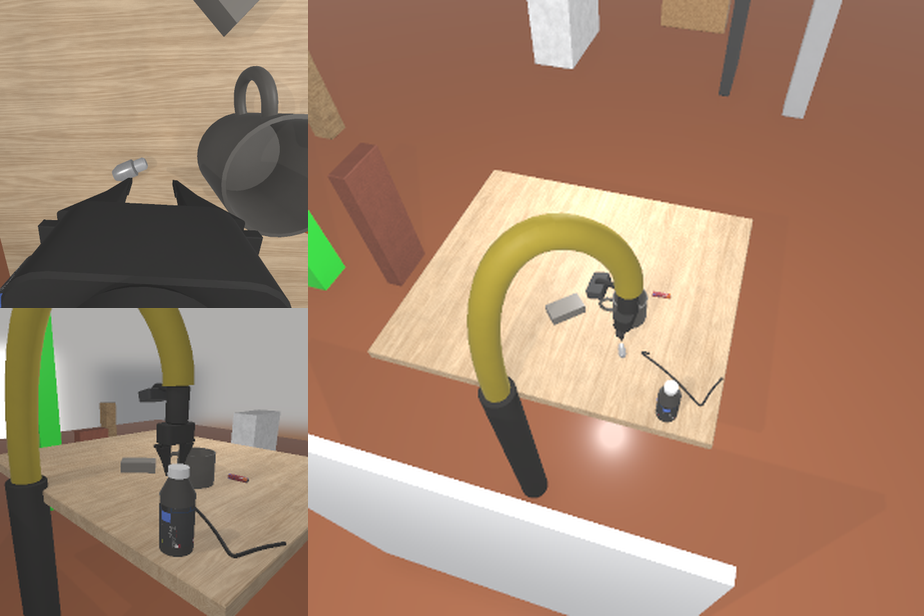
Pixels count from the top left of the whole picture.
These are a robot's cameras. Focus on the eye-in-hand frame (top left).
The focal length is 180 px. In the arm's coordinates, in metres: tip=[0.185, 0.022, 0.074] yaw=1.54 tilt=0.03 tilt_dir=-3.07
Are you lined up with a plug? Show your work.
Plug: at (129, 169)
Spot straight below the gripper: (153, 165)
Offset right in the image: about -0.025 m
Offset up in the image: about 0.001 m
Image right, in the arm's axes = (cos(yaw), sin(yaw)) = (cos(1.54), sin(1.54)) = (0.031, 1.000)
Image up, in the arm's axes = (-sin(yaw), cos(yaw)) = (-1.000, 0.031)
Move = offset right * image right + offset up * image up = -0.025 * (0.031, 1.000) + 0.001 * (-1.000, 0.031) = (-0.002, -0.025) m
Target = tip + move = (0.185, 0.022) + (-0.002, -0.025) = (0.183, -0.003) m
Length of the move = sqrt((-0.002)^2 + (-0.025)^2) = 0.025 m
Lined up (within 0.02 m)? 0.025 >= 0.02, so no
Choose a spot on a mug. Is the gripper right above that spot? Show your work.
Mug: at (276, 163)
Spot straight below the gripper: (153, 165)
Offset right in the image: about 0.135 m
Offset up in the image: about 0.012 m
Image right, in the arm's axes = (cos(yaw), sin(yaw)) = (cos(1.54), sin(1.54)) = (0.031, 1.000)
Image up, in the arm's axes = (-sin(yaw), cos(yaw)) = (-1.000, 0.031)
Move = offset right * image right + offset up * image up = 0.135 * (0.031, 1.000) + 0.012 * (-1.000, 0.031) = (-0.008, 0.135) m
Target = tip + move = (0.185, 0.022) + (-0.008, 0.135) = (0.177, 0.157) m
Length of the move = sqrt((-0.008)^2 + 0.135^2) = 0.135 m
Lined up (within 0.02 m)? 0.135 >= 0.02, so no
